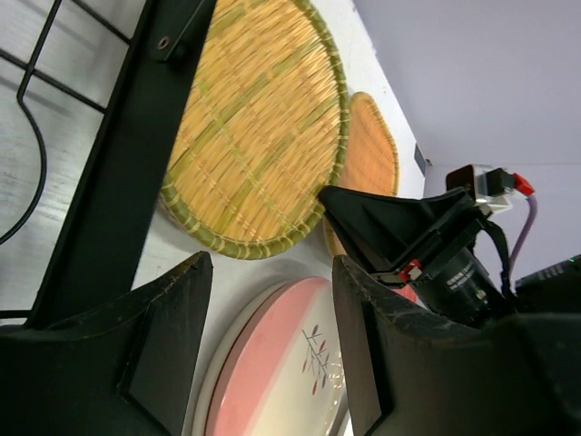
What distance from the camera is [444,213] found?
285mm

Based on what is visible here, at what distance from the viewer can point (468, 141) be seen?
0.711 meters

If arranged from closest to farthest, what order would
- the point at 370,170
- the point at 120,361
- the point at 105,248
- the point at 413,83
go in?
the point at 120,361 < the point at 105,248 < the point at 370,170 < the point at 413,83

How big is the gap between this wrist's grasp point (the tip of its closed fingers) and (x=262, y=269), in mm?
153

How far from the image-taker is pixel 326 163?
0.303 metres

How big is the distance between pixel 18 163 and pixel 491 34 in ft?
1.738

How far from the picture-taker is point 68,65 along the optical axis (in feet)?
0.541

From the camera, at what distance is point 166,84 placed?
0.142 meters

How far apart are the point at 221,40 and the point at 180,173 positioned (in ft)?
0.282

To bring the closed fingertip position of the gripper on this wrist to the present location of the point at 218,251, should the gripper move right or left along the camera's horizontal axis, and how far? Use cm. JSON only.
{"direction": "left", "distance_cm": 3.3}

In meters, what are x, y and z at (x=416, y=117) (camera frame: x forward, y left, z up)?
(0.663, -0.247, 0.194)

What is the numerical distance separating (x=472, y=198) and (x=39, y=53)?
0.328 metres

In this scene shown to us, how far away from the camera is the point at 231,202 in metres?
0.228

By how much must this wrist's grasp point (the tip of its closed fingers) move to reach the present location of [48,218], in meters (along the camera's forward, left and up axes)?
(0.012, 0.102, 0.018)

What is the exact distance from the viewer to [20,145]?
0.151 m

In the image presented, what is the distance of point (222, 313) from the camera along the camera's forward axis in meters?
0.263

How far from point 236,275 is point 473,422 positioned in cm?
23.7

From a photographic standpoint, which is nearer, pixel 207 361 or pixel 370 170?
pixel 207 361

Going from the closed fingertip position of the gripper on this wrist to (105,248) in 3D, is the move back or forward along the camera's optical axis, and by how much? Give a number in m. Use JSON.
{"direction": "back", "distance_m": 0.018}

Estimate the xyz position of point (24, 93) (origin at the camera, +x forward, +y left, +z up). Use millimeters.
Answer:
(150, 111, 55)

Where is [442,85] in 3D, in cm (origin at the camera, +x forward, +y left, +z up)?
(56.4, -25.3, 21.6)

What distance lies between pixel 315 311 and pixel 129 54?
25.8 centimetres

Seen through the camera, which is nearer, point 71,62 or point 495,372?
point 495,372

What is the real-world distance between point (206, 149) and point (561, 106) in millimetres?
612

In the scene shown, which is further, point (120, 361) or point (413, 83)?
point (413, 83)

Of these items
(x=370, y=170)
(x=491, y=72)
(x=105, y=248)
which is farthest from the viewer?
(x=491, y=72)

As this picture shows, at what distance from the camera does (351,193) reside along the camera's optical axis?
28.7cm
